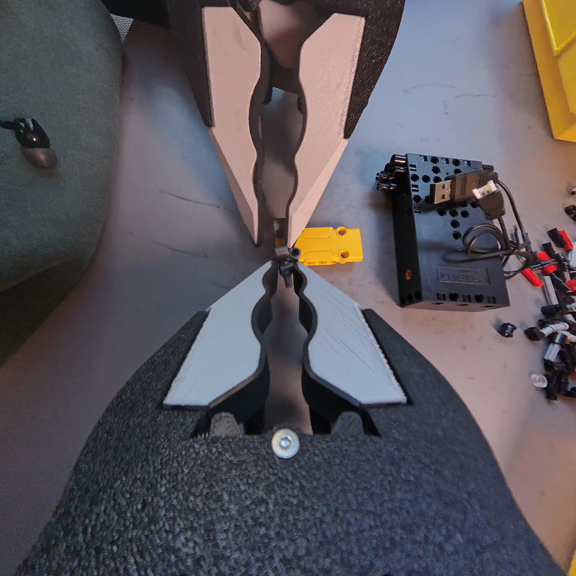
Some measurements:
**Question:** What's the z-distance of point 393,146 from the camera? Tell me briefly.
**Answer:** Relative to the camera, point 393,146 sits at a depth of 19.7 centimetres.

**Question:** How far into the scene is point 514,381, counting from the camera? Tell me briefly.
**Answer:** Point 514,381 appears at a camera distance of 16.0 centimetres.

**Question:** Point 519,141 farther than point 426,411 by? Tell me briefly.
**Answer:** Subtracting the depth of point 426,411 from that of point 519,141 gives 15.1 centimetres.

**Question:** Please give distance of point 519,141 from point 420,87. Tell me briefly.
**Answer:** The segment joining point 519,141 and point 420,87 has a length of 9.9 centimetres.

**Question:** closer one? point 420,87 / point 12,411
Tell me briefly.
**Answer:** Between point 420,87 and point 12,411, the one that comes first in depth is point 12,411.

